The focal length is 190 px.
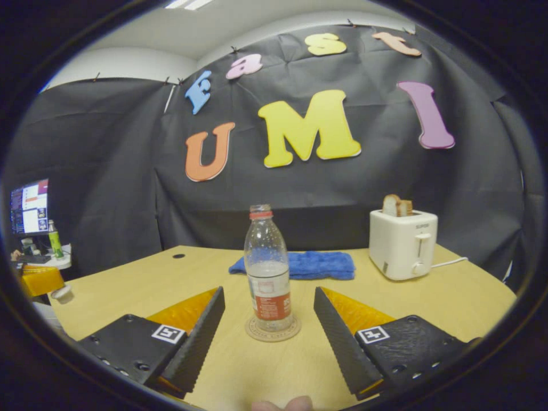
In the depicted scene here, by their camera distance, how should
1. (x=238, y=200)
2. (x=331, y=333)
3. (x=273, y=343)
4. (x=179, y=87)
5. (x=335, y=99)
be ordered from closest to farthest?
(x=331, y=333)
(x=273, y=343)
(x=335, y=99)
(x=238, y=200)
(x=179, y=87)

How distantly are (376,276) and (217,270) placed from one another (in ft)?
1.530

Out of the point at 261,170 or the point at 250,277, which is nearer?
the point at 250,277

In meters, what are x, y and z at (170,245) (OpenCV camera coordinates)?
(-0.670, 0.292, 1.026)

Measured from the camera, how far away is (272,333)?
0.223 metres

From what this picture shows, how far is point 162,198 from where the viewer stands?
1042mm

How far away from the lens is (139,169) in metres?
0.992

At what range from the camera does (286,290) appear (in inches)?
9.06

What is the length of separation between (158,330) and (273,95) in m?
0.906

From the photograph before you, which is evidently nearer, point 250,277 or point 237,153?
point 250,277

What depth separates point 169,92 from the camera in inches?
46.42

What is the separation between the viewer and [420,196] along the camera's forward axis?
45.8 centimetres

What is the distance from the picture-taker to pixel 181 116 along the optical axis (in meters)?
1.036

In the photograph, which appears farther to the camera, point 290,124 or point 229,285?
point 290,124

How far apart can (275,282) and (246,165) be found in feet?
2.050

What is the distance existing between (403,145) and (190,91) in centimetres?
143.1

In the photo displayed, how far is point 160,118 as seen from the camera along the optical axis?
1.121 meters

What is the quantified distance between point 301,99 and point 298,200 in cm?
47.9

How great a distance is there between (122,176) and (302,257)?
1215 millimetres

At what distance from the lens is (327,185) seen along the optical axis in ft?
1.961

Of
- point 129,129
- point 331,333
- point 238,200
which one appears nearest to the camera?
point 331,333

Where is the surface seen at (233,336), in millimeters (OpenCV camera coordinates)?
(-66, 241, 220)

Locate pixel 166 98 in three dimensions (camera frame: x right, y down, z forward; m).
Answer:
(-0.953, -1.096, 1.156)
